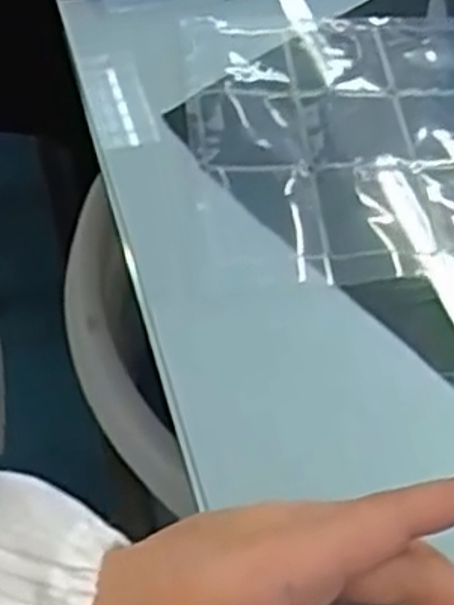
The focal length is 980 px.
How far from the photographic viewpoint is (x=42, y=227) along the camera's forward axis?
1443 millimetres

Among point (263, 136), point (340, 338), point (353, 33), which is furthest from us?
point (353, 33)

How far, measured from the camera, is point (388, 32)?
0.55 metres

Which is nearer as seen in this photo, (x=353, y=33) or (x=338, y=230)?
(x=338, y=230)

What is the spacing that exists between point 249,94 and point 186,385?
0.563ft

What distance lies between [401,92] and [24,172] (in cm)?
93.9

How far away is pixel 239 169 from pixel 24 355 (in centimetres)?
77.5

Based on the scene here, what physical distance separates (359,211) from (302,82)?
3.98 inches

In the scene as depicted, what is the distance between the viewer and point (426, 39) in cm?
54.3

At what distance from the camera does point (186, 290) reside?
1.376ft

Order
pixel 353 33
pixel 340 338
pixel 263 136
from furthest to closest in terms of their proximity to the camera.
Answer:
pixel 353 33
pixel 263 136
pixel 340 338

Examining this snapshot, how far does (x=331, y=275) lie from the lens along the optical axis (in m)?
0.42

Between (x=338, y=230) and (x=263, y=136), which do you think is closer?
(x=338, y=230)

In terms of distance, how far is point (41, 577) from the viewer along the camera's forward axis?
272mm

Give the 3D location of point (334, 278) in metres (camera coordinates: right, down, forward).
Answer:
(0.047, -0.011, 0.425)

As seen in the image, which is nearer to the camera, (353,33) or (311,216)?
(311,216)

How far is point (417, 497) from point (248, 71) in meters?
0.28

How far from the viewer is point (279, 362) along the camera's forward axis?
1.336 feet

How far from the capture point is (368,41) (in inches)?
21.04

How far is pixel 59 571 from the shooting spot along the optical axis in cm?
27.6

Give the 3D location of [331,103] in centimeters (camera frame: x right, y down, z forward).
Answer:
(5.4, -10.4, 50.2)

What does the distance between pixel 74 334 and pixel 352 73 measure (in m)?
0.26

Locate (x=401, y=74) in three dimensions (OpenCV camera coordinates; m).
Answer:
(0.095, -0.124, 0.521)
